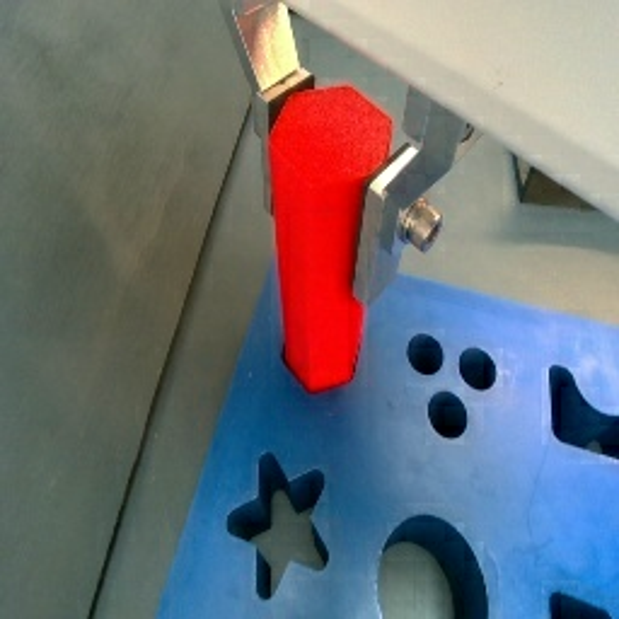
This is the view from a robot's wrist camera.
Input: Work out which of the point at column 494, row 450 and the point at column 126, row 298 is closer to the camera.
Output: point at column 494, row 450
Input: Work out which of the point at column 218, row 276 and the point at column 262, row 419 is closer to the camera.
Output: point at column 262, row 419
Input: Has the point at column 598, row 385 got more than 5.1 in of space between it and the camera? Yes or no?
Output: yes
